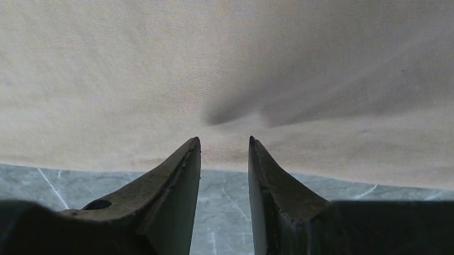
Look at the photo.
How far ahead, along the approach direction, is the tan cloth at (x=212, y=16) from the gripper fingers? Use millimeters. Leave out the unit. 28
